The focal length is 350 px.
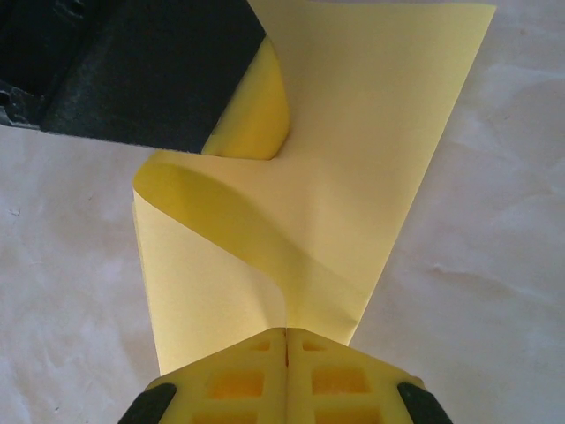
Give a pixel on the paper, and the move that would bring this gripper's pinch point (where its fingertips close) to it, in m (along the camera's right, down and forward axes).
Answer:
[353, 159], offset (0.023, -0.054, 0.022)

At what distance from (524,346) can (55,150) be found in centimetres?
20.3

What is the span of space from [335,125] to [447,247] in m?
0.053

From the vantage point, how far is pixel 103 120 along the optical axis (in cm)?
7.5

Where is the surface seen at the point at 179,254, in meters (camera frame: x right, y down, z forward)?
(-0.039, 0.015, 0.130)

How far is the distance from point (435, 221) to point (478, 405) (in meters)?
0.052

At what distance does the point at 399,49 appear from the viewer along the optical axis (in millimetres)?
118

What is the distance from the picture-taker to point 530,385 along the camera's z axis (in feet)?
0.295

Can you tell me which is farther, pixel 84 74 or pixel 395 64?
pixel 395 64

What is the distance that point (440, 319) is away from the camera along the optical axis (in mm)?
100

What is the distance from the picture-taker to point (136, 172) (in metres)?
0.147

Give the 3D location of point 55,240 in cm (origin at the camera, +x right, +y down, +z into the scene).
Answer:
(-10.4, 1.1, 15.7)

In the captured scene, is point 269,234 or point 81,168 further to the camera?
point 81,168

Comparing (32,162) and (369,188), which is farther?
(32,162)

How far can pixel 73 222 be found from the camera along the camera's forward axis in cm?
15.5

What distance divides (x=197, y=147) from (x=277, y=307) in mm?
57

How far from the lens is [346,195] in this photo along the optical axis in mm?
114

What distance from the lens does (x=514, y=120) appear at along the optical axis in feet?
0.337
